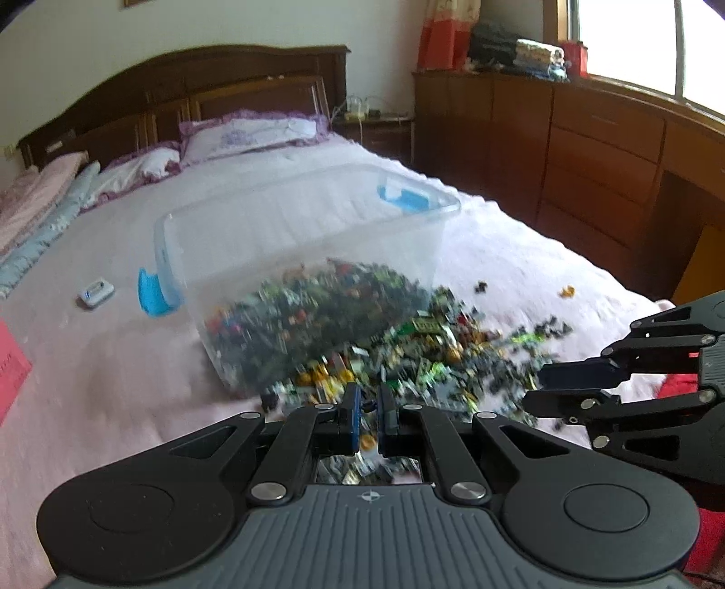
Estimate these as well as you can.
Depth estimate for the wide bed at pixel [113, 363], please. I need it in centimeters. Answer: 33 cm
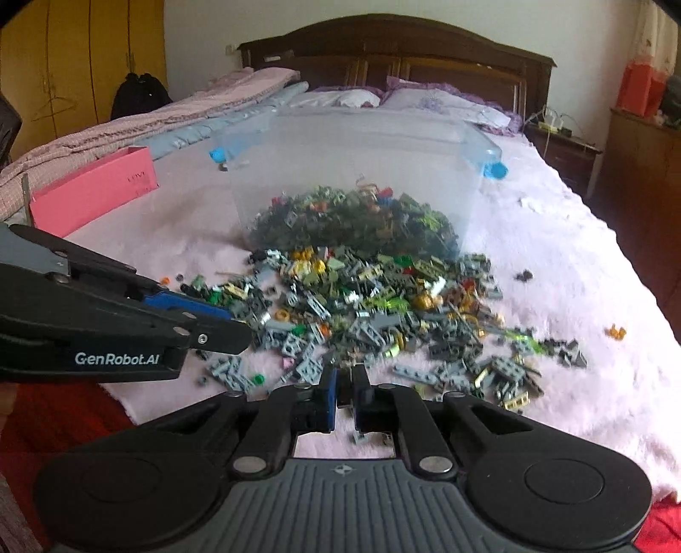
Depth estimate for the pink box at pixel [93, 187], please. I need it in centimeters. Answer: 45 cm
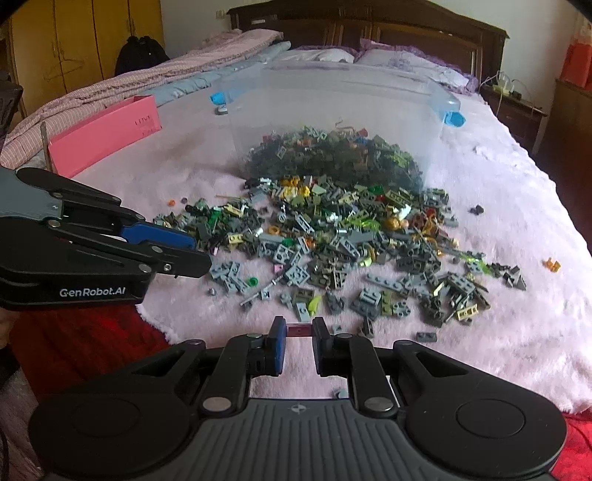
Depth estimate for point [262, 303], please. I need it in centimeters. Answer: 22 cm
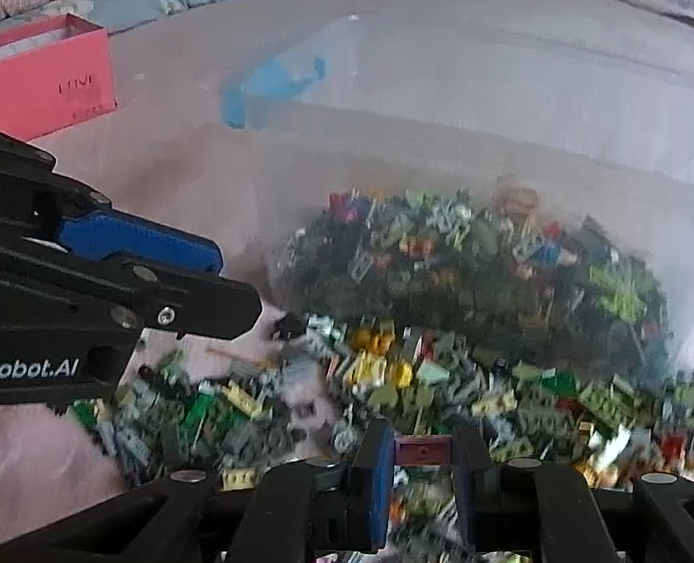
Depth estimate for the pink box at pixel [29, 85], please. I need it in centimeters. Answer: 56 cm
